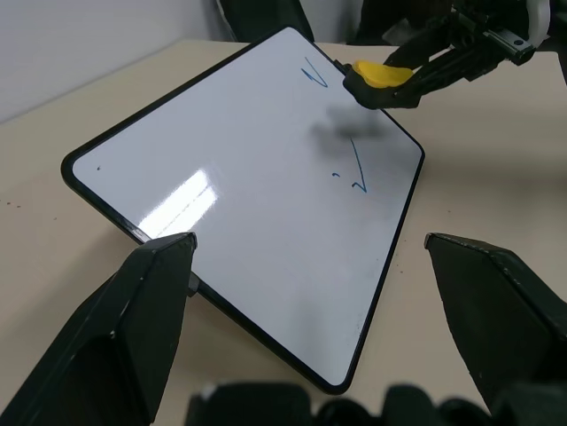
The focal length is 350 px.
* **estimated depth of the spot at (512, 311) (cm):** 7
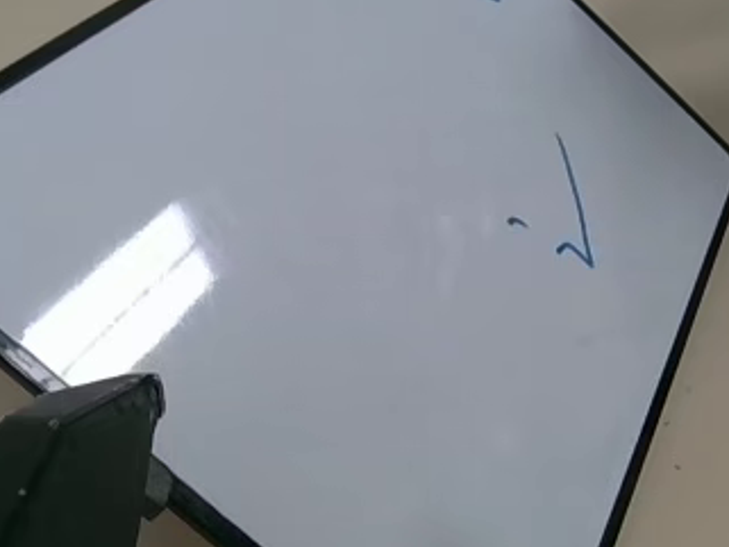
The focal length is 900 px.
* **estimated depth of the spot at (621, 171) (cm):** 33
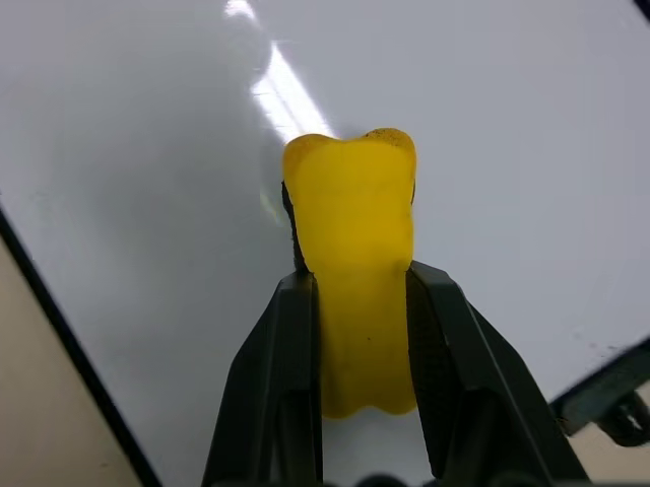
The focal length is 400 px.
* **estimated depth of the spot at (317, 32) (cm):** 13
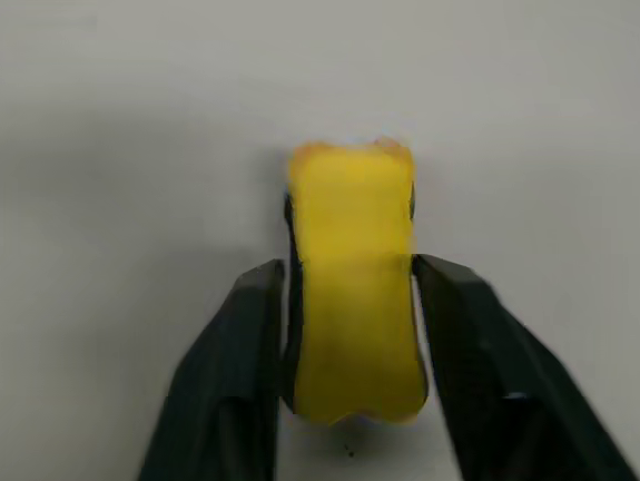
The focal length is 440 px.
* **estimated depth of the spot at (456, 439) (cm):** 8
